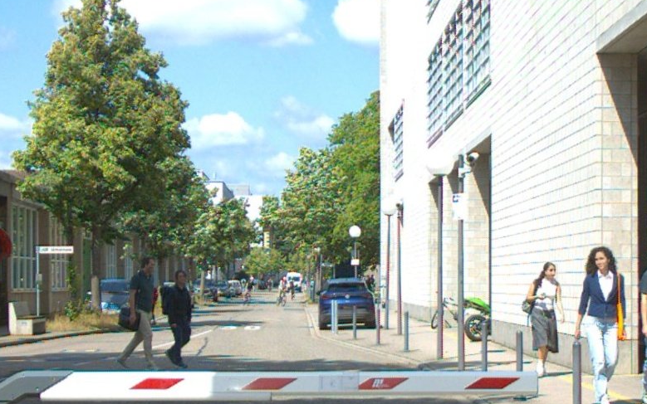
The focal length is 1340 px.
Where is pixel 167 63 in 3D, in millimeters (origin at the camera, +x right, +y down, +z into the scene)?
(-5427, -4595, 47099)

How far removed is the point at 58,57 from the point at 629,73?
27370 millimetres

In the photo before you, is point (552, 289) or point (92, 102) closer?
point (552, 289)

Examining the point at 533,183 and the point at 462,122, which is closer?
the point at 533,183

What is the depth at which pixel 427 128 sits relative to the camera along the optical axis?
47825mm

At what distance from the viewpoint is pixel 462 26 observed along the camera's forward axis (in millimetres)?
39238

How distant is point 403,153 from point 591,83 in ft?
130

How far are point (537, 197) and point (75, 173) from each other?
18.7 m

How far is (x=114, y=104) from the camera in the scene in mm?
45245

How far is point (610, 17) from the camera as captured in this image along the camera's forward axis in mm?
19865

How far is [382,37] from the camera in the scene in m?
75.2

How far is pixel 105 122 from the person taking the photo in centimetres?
4499

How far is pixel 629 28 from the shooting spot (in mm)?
18864

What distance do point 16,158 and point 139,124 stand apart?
18.8 ft

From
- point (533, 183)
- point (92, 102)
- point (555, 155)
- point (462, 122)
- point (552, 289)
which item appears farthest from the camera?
point (92, 102)

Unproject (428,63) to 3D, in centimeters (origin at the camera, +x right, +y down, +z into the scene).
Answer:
(373, -468, 4788)

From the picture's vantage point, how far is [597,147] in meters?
20.8

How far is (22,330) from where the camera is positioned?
37.4 m

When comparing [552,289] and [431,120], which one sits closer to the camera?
[552,289]

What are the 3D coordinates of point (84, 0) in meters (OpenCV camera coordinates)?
(-8.24, -6.61, 46.68)

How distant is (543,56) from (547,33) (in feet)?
1.94

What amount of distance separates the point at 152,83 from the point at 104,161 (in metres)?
6.76

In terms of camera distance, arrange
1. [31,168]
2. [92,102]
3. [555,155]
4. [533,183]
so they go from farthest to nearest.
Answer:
[92,102] > [31,168] > [533,183] > [555,155]
